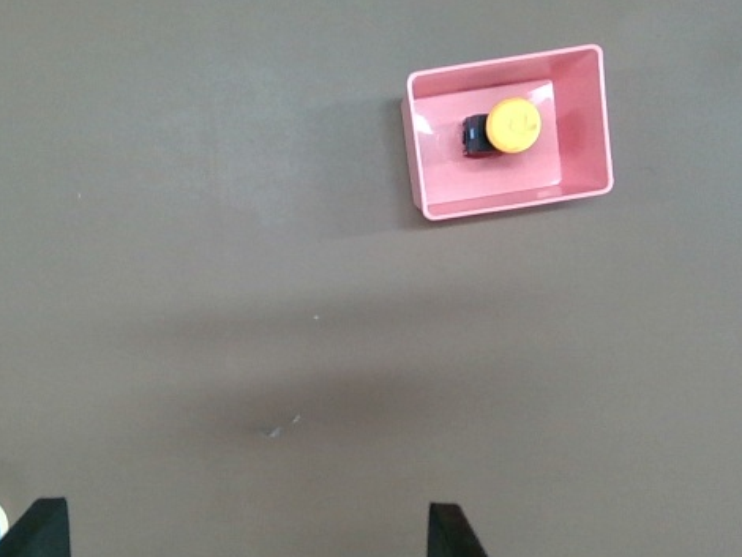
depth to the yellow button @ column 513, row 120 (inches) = 17
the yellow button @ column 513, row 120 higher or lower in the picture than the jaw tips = higher
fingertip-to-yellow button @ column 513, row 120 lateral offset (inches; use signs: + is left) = -7
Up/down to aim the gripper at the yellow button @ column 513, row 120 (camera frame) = up
